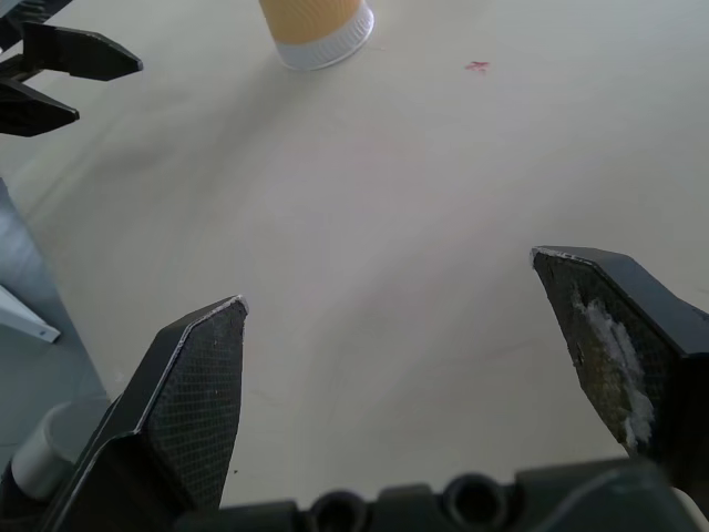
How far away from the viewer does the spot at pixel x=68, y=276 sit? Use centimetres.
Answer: Roughly 23.5 cm
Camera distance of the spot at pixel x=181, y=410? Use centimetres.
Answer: Roughly 6.8 cm
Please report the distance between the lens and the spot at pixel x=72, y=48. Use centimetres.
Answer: Roughly 26.6 cm
